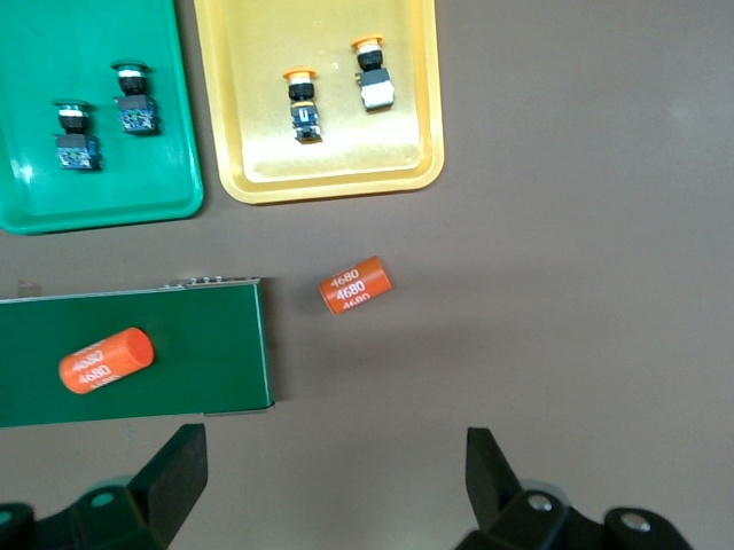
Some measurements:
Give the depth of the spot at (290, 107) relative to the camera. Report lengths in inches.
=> 19.8
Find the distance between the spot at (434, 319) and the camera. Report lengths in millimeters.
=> 582
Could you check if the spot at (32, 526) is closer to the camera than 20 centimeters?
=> yes
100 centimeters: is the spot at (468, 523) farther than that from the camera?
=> no
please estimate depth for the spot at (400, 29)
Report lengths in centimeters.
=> 52.0
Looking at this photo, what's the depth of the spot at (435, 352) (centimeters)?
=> 58.9
